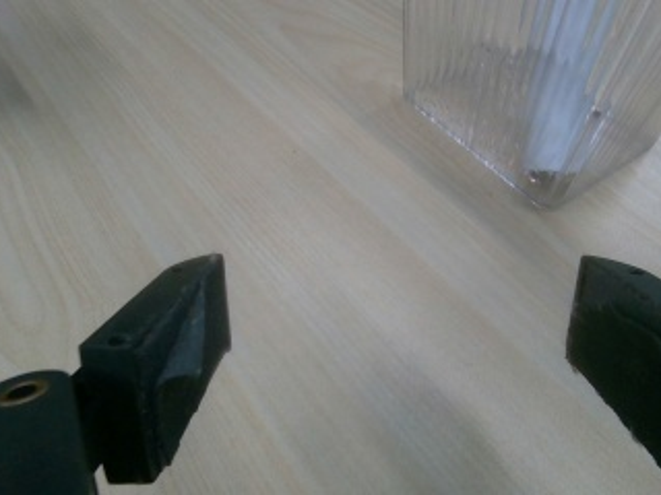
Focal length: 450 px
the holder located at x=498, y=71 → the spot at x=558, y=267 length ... 0.077m.
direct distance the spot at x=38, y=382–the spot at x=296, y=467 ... 0.089m.
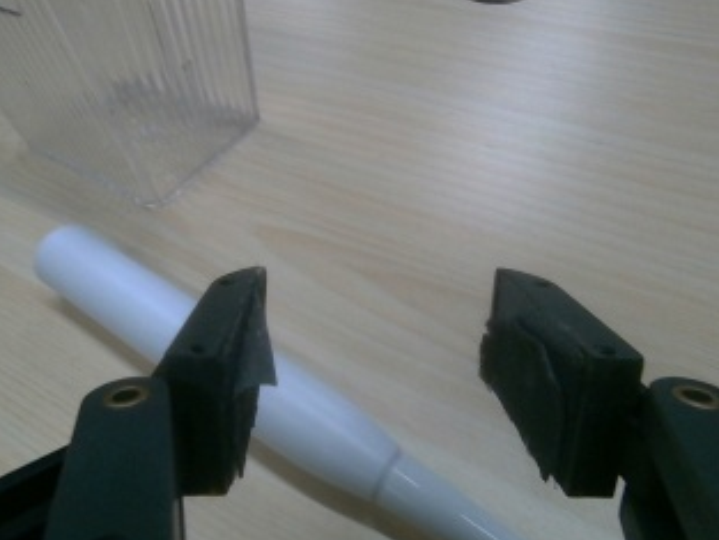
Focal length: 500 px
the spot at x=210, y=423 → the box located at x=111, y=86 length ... 0.154m.
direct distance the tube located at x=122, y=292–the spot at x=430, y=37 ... 0.239m.
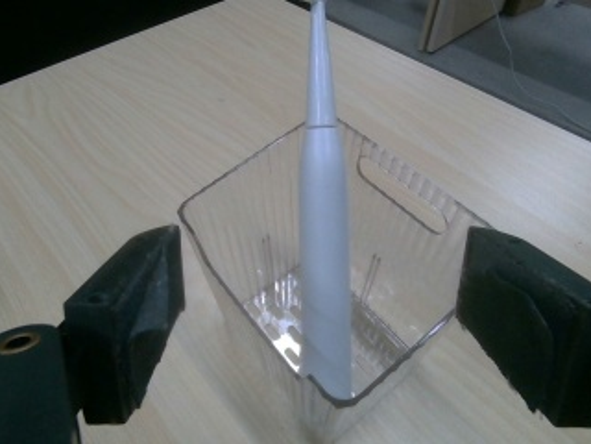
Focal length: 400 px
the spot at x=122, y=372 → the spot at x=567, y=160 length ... 0.398m.
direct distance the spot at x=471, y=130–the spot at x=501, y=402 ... 0.243m.
